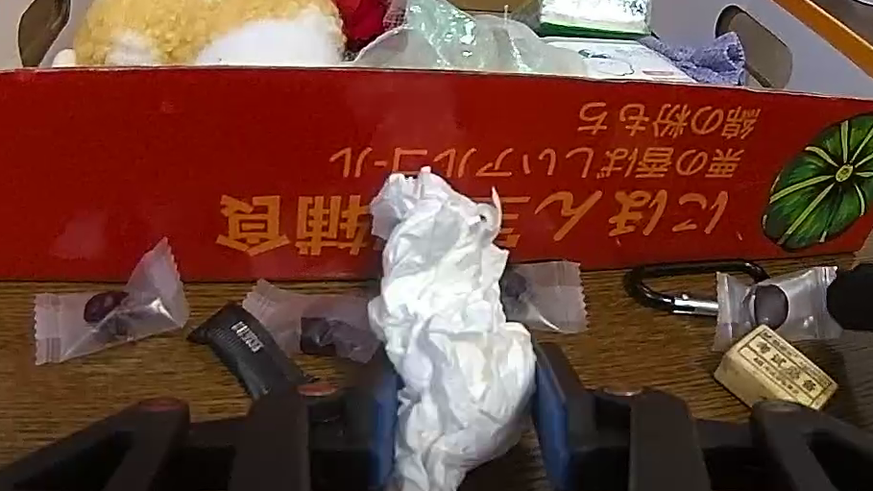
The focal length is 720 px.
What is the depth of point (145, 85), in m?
0.153
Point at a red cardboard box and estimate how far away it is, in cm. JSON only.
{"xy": [56, 174], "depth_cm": 16.2}
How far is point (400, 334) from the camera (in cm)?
12.9
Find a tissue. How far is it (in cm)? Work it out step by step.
Position in the image: (451, 343)
Edge pixels: (394, 366), (533, 351)
Size in pixels = √((533 - 394)² + (366 - 351)²) = 140 px
Actual size ≈ 2.5 cm
Depth = focal length × actual size / size in pixels = 720 × 2.5 / 140 = 12.9 cm
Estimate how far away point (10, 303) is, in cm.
17.5
